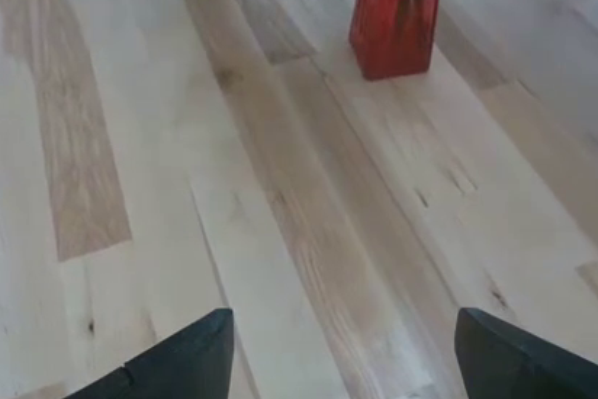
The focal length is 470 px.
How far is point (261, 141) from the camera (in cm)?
32.9
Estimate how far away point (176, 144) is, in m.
0.329
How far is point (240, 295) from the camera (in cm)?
27.2
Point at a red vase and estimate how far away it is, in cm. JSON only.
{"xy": [396, 3], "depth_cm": 32.2}
